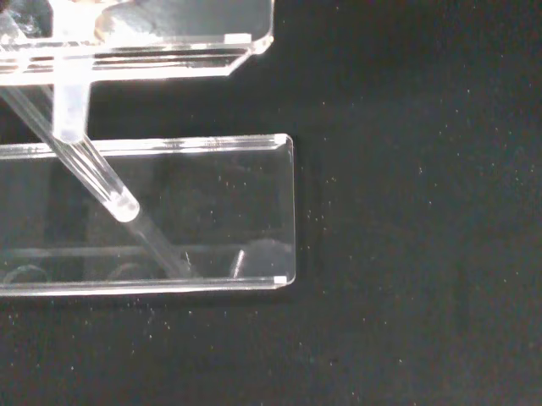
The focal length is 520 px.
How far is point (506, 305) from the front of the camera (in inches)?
10.90

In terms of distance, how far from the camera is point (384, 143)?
321mm

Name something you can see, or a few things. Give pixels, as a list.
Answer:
- transparent acrylic stand (212, 211)

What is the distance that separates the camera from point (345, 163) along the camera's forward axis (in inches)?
12.48

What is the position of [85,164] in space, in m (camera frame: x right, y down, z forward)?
(-0.089, -0.019, 0.247)

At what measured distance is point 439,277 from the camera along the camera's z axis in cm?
28.5

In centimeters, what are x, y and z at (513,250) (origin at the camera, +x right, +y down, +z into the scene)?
(13.3, 2.6, 28.9)

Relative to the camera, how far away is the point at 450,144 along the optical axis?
318 mm

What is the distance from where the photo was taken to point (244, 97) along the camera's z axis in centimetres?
34.2

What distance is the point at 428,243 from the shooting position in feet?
0.96

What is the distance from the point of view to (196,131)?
1.095ft

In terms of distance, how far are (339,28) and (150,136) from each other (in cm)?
15.0

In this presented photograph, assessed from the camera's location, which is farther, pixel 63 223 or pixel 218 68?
pixel 63 223

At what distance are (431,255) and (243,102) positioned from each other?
0.500ft

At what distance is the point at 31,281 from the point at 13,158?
8.5cm

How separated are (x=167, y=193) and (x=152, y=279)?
54 mm

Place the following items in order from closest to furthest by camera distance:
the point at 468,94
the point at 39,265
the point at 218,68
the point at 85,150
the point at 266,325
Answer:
the point at 218,68
the point at 85,150
the point at 266,325
the point at 39,265
the point at 468,94

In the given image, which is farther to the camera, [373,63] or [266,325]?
[373,63]
